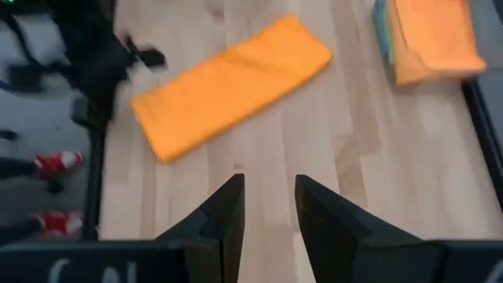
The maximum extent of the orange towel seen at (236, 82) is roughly 385mm.
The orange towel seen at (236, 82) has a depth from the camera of 512mm.
